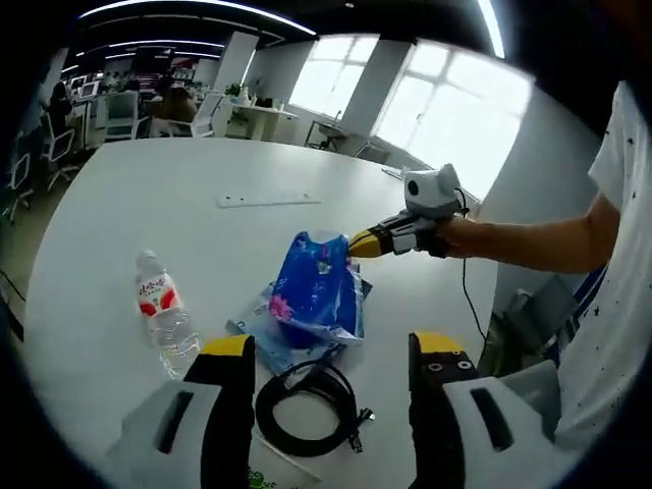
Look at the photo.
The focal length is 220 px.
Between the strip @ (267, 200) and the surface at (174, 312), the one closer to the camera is the surface at (174, 312).
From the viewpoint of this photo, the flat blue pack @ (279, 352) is 21.2 centimetres away.
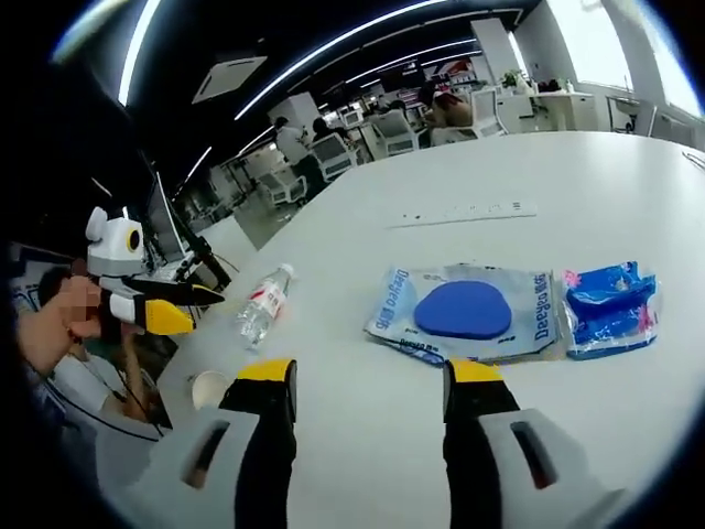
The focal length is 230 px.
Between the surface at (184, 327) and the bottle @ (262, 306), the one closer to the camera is the surface at (184, 327).
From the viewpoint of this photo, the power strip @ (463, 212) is 40.1 centimetres away.
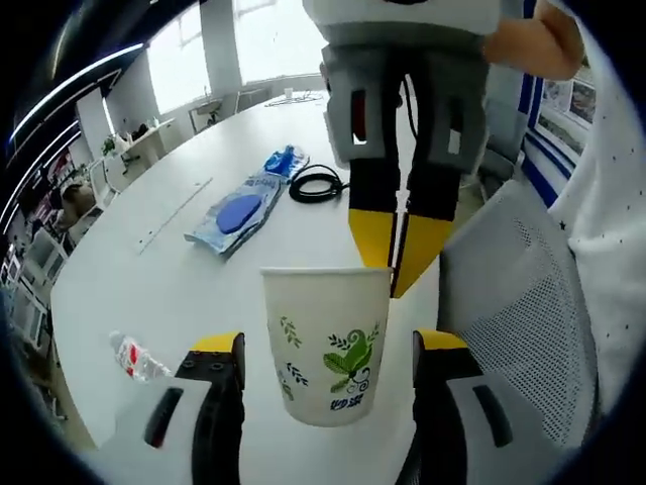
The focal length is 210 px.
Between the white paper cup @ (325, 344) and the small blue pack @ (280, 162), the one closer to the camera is the white paper cup.
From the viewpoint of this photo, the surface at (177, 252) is 33.4 centimetres away.
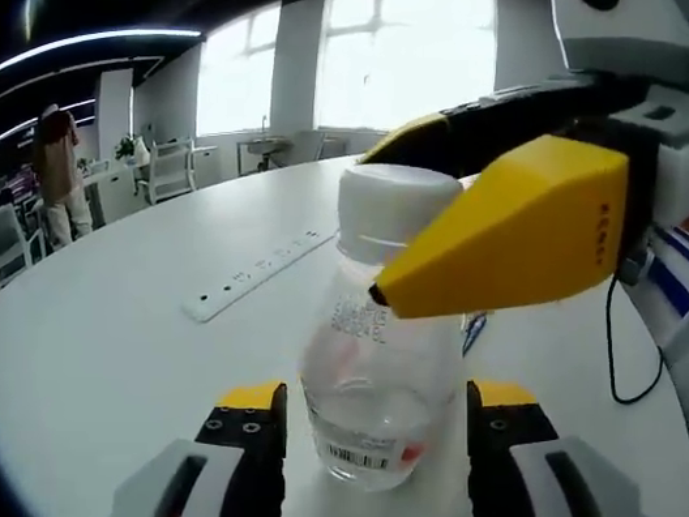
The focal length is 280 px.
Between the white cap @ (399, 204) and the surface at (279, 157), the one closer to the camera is the white cap @ (399, 204).
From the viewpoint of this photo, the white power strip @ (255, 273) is 35.8 centimetres away.
